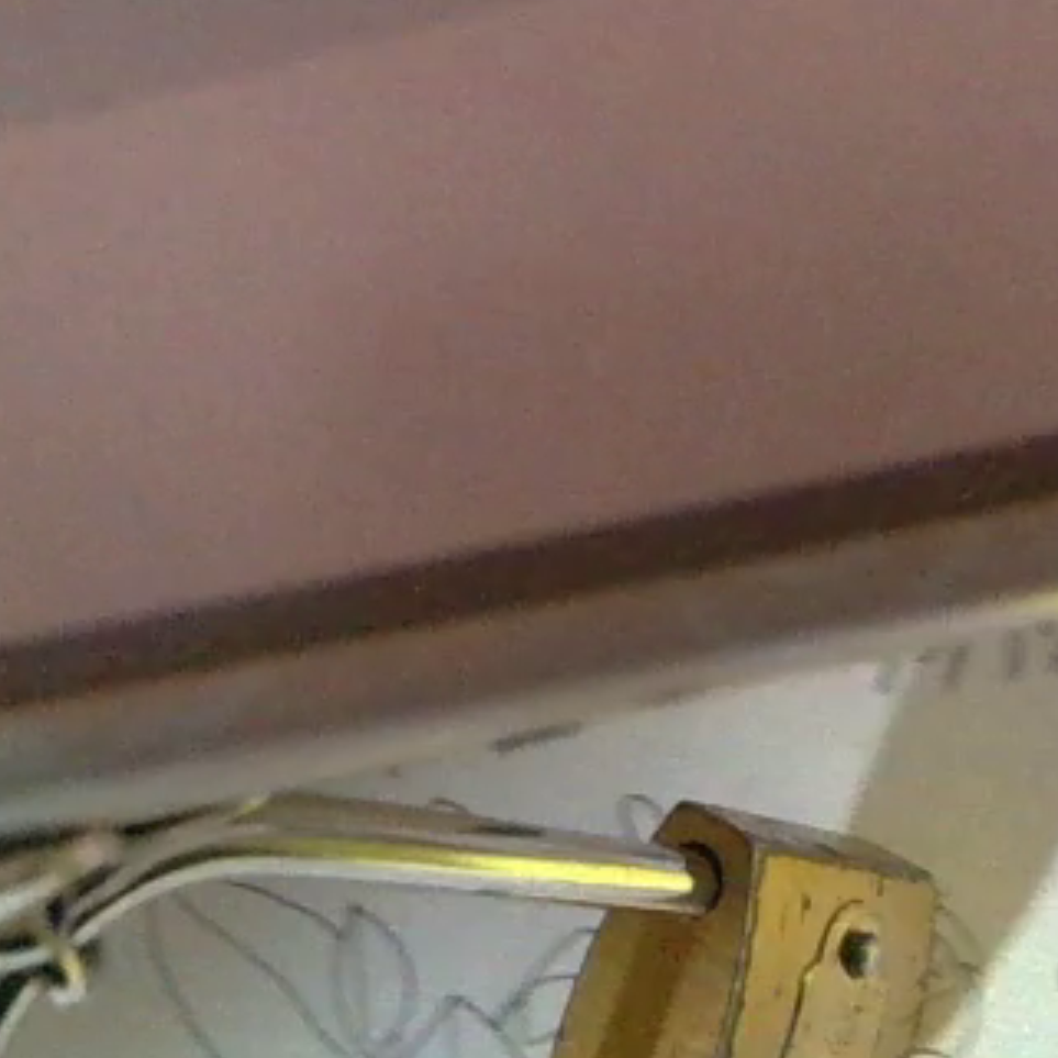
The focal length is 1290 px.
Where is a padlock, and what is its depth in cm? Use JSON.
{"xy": [746, 990], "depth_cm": 9.7}
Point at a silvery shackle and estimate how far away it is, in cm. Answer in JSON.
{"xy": [436, 861], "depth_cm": 9.1}
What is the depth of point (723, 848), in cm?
9.9
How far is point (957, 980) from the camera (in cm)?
10.6
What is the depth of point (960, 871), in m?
0.108
